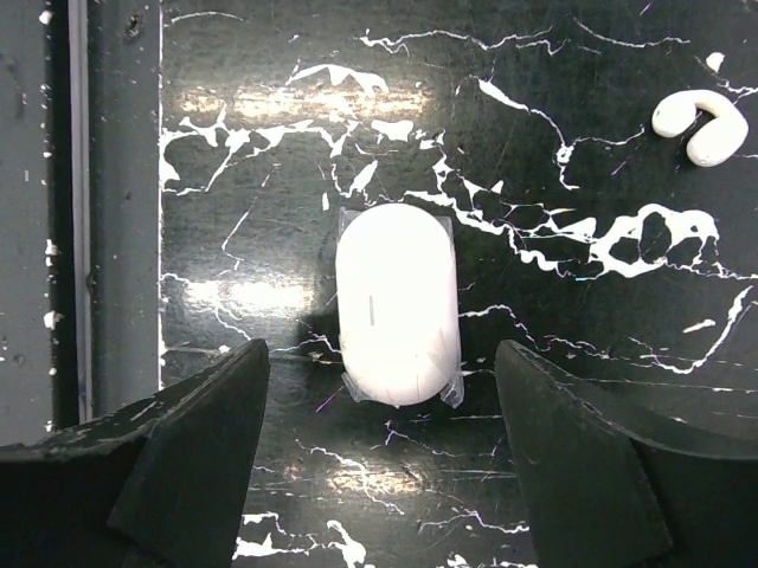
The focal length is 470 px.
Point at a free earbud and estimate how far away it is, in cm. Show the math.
Pixel: (717, 141)
Endpoints: (668, 96), (735, 150)
Apparent size = sqrt((735 - 668)^2 + (150 - 96)^2) = 86 px
True size: about 2.7 cm
Distance = focal length * true size / apparent size = 470 * 2.7 / 86 = 14.8 cm
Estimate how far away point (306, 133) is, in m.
0.168
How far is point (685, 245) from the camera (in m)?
0.162
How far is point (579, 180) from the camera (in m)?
0.162
